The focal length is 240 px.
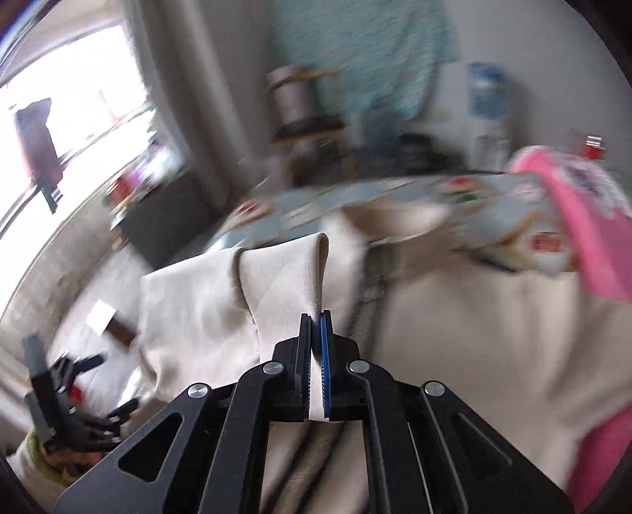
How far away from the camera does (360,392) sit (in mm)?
68

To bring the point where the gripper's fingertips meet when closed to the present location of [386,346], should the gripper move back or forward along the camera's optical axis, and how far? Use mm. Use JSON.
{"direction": "forward", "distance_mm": 101}

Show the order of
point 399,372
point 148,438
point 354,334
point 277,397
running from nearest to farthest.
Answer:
1. point 148,438
2. point 277,397
3. point 399,372
4. point 354,334

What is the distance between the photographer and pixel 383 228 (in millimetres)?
307

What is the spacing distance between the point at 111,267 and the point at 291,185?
162.8 cm

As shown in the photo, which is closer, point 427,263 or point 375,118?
point 427,263

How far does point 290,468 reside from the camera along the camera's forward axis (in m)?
0.161

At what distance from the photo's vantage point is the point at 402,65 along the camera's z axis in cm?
113.2

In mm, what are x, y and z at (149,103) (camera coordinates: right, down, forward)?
(-1004, -973, 1003)

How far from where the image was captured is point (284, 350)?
8.9cm

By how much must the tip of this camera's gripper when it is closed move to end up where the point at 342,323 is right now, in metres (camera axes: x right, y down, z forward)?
(0.032, 0.032, 0.136)

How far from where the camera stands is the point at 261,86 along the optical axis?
138.6 cm

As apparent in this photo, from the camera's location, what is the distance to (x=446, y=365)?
19.4 cm

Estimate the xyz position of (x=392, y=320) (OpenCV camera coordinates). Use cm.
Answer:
(8.7, 6.3, 25.3)

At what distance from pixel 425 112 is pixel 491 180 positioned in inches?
52.90

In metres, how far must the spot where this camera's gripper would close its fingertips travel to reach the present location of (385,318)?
0.153

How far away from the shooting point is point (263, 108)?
146.2cm

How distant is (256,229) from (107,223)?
7.470 feet

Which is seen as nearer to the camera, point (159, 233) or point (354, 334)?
point (354, 334)

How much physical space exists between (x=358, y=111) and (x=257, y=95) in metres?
0.729

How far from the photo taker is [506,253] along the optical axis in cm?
26.6

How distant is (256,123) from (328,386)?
173.6 centimetres

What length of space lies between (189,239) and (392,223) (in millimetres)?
1427

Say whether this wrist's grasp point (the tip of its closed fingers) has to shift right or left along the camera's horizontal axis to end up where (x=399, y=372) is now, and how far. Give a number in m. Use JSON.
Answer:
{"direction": "right", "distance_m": 0.082}

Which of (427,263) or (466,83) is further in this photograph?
(466,83)

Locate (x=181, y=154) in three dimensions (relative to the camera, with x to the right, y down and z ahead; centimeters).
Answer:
(-80.9, -66.2, 123.3)

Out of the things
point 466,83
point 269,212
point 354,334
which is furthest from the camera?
point 466,83
